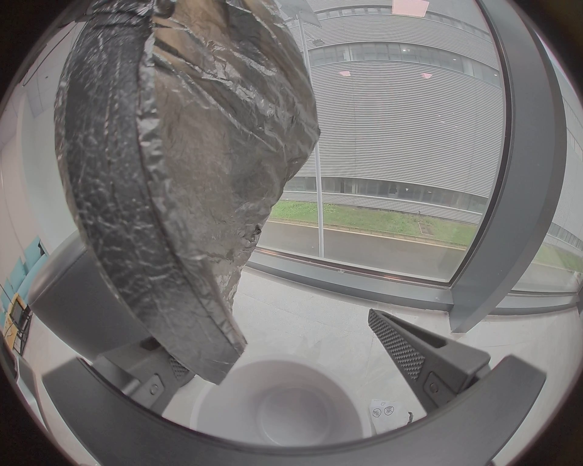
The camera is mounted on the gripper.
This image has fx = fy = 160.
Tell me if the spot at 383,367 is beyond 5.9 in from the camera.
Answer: Yes.
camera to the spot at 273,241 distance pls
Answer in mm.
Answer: 657 mm.
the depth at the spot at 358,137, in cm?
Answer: 32.8 cm.
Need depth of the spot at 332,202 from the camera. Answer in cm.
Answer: 45.5 cm.
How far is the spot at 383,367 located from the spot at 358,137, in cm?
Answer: 59.1 cm.
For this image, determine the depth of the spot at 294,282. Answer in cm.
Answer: 59.0 cm.
